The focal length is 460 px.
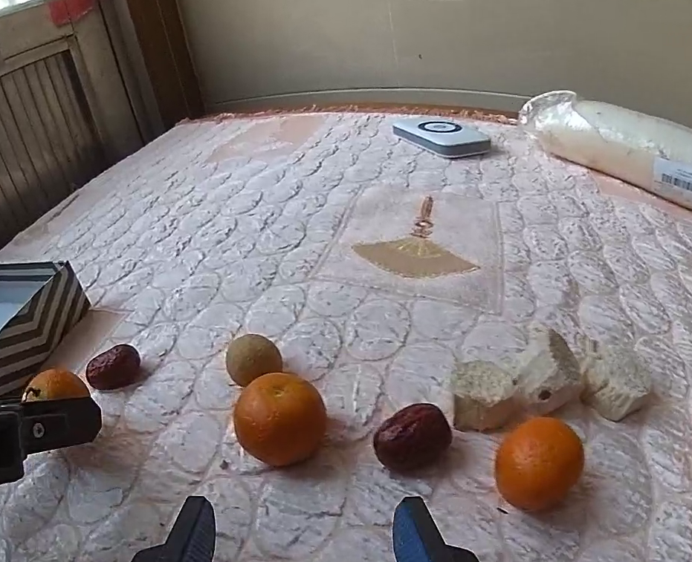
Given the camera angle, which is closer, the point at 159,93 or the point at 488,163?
the point at 488,163

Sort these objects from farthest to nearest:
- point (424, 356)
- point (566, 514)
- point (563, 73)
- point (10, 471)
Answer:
point (563, 73) > point (424, 356) > point (566, 514) > point (10, 471)

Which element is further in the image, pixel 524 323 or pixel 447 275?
pixel 447 275

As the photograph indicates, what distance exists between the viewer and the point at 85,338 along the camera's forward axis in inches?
9.25

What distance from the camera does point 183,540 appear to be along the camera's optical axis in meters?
0.080

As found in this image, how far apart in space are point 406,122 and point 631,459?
0.386m

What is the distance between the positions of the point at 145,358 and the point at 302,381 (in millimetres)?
101

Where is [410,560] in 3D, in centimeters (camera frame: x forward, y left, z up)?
(9.2, -1.7, -6.4)

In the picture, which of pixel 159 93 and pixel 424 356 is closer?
pixel 424 356

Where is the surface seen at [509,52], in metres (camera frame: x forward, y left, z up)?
(0.629, -0.258, 0.373)

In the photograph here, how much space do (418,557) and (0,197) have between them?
0.656 m

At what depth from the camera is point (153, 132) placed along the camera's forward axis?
2.491 feet

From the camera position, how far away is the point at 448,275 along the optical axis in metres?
0.251

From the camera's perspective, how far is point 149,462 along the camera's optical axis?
163 millimetres

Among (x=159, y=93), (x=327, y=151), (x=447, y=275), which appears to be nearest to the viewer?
(x=447, y=275)

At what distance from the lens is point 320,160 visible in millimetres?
415

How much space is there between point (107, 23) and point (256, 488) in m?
0.801

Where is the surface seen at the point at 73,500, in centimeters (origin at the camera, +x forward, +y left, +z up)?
(14.7, 11.1, -8.5)

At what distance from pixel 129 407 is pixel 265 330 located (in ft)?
0.251

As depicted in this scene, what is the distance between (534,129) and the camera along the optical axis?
393 millimetres

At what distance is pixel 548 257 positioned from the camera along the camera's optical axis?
0.857 feet

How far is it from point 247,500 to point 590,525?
0.124 meters

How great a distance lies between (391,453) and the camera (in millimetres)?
148
